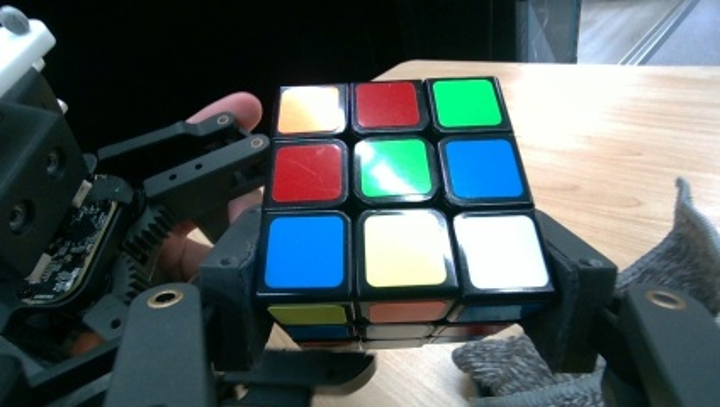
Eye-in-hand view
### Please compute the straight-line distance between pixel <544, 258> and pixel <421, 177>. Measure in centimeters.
Somewhere around 3.0 cm.

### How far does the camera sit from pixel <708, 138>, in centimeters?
The depth is 29.0 cm.

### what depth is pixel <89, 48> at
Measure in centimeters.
I'd estimate 67.0 cm.

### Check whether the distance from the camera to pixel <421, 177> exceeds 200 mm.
no

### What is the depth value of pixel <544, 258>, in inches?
It's 2.9 in away.

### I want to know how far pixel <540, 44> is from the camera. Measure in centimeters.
Somewhere near 168.1 cm.

